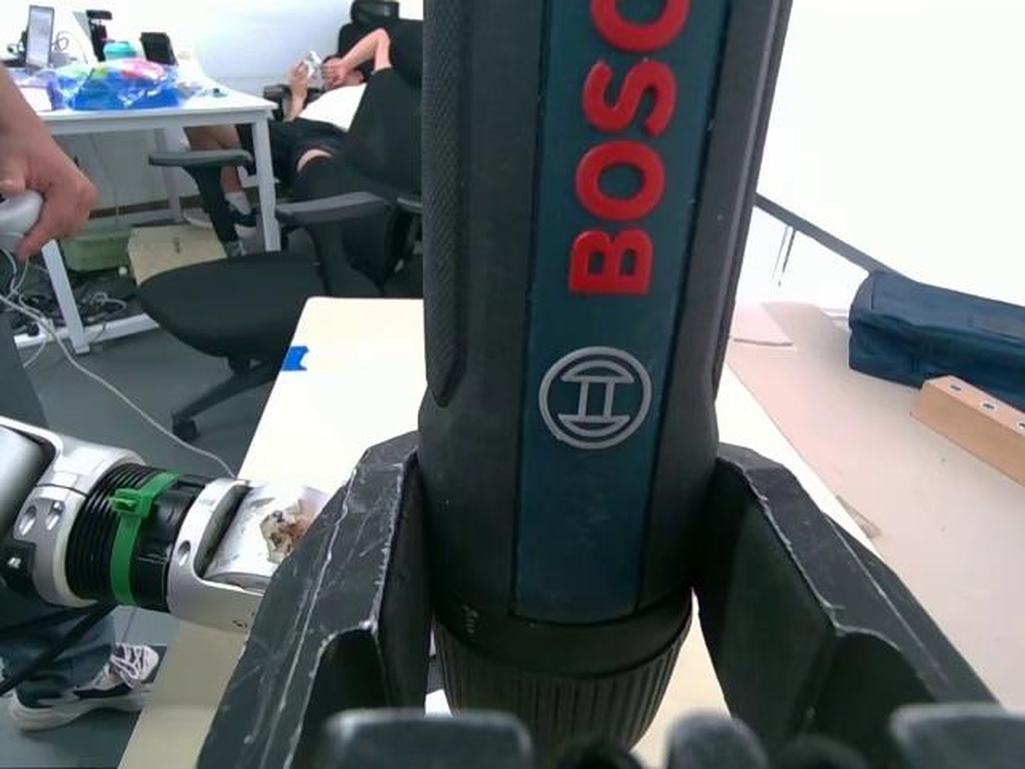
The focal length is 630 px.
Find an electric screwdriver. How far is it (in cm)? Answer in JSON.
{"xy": [585, 217], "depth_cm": 6.0}
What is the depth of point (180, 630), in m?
0.300
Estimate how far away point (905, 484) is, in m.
0.443
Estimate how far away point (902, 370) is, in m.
0.571
